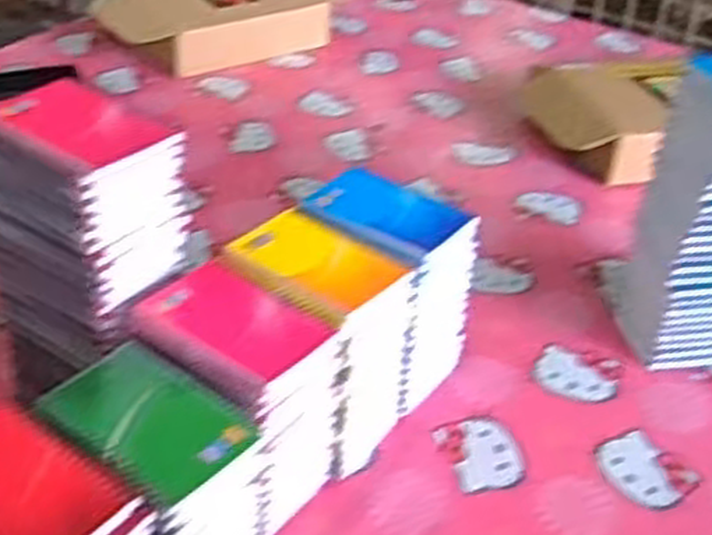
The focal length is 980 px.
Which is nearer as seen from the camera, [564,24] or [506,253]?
[506,253]

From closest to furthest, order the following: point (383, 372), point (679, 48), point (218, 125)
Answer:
point (383, 372), point (218, 125), point (679, 48)

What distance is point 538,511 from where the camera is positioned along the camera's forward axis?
82.5 centimetres

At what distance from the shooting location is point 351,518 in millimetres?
792

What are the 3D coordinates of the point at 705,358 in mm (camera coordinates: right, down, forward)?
(343, 89, 980)

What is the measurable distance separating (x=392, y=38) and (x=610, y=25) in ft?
1.344

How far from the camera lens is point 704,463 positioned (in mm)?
881

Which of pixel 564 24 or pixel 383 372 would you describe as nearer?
pixel 383 372

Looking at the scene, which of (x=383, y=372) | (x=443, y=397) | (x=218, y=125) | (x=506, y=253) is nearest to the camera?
(x=383, y=372)

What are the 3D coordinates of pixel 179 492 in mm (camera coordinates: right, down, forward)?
(-109, 139, 604)

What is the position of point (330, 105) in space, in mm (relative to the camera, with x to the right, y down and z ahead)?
(-38, -239, 1444)

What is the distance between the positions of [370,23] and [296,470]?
43.11 inches

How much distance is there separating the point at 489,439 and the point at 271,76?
2.621 ft

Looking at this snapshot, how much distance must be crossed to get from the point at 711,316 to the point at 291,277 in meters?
0.439

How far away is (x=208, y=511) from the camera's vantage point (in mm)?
640

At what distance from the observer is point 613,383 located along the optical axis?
951mm

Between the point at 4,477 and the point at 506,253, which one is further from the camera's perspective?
the point at 506,253

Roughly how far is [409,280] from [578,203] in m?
0.493

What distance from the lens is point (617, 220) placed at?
1.159m

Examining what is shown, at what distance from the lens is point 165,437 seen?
629 millimetres

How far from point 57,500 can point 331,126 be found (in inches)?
36.13

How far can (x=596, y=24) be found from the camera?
5.844ft

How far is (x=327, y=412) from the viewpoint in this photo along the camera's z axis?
2.490 feet
